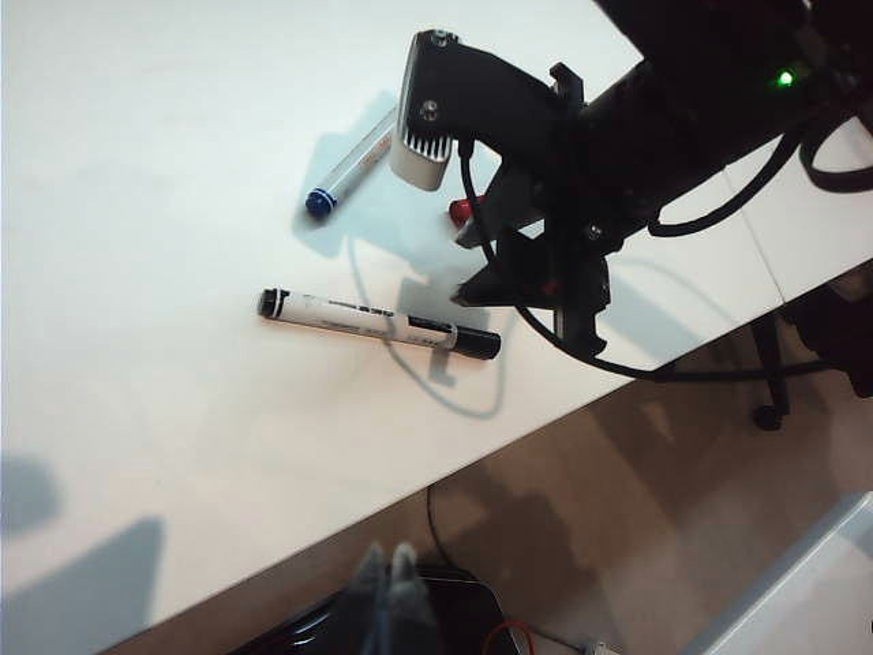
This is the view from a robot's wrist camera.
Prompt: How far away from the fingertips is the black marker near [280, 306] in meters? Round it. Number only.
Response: 0.25

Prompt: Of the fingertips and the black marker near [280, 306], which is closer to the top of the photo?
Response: the black marker near [280, 306]

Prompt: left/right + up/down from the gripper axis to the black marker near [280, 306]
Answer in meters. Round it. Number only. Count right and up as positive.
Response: [-0.08, -0.07]

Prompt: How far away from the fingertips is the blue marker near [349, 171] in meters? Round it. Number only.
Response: 0.31

